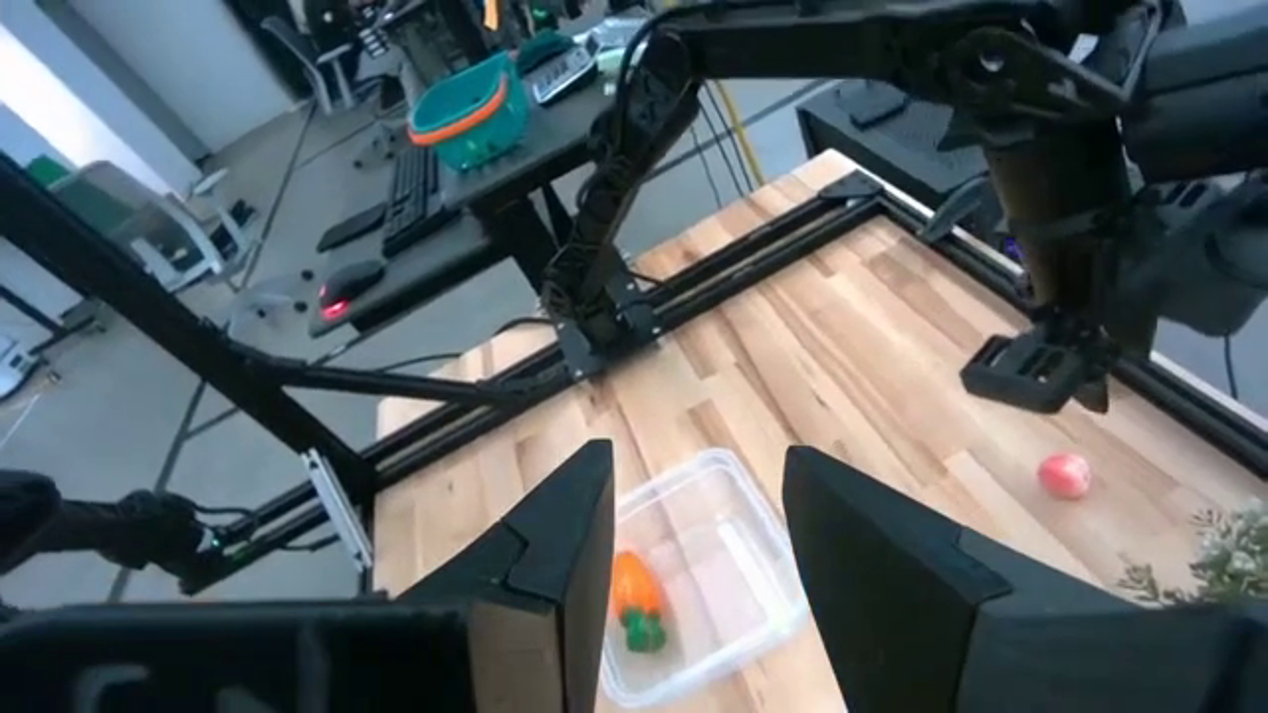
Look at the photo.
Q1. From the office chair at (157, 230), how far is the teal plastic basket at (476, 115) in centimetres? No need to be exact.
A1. Around 305 centimetres, point to point.

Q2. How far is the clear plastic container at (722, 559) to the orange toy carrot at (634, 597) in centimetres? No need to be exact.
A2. They're about 8 centimetres apart.

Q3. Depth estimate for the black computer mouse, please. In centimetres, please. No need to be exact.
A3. 109 centimetres or so.

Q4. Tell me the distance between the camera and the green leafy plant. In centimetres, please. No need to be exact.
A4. Looks like 27 centimetres.

